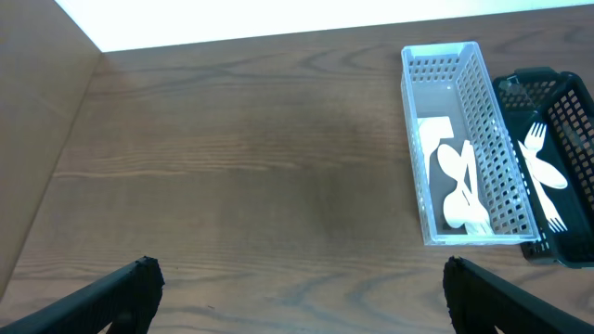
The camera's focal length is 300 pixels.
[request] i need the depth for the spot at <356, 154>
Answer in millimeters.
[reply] Roughly 545 mm
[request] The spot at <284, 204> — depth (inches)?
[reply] Roughly 20.5 in
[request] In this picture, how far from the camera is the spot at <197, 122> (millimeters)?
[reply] Roughly 622 mm
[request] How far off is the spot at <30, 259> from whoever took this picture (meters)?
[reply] Roughly 0.538 m
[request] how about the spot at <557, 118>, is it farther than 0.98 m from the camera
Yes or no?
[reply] No
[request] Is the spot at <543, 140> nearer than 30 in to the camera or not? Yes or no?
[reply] Yes
